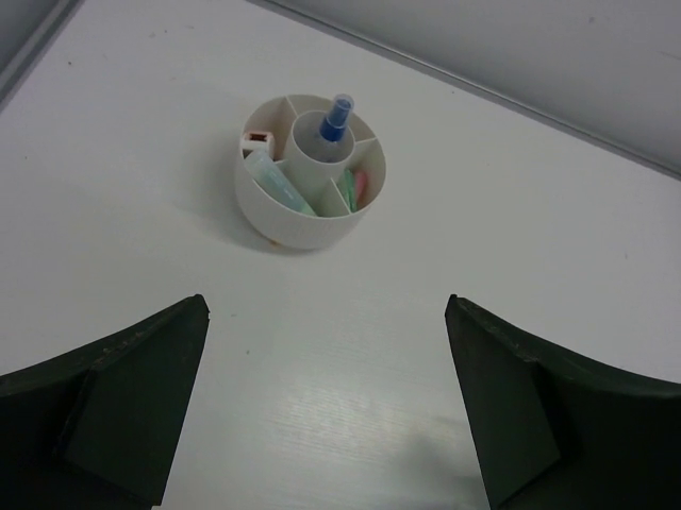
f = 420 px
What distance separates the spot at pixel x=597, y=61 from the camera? It's roughly 68.4 centimeters from the lens.
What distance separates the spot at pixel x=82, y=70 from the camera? It's roughly 47.1 centimeters from the lens.
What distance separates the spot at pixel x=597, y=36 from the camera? It's roughly 64.9 centimeters from the lens.
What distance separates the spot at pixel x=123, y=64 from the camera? It's roughly 49.2 centimeters from the lens.
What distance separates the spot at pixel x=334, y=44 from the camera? It's roughly 62.0 centimeters from the lens.
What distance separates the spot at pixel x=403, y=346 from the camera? It's roughly 45.2 centimeters from the lens.
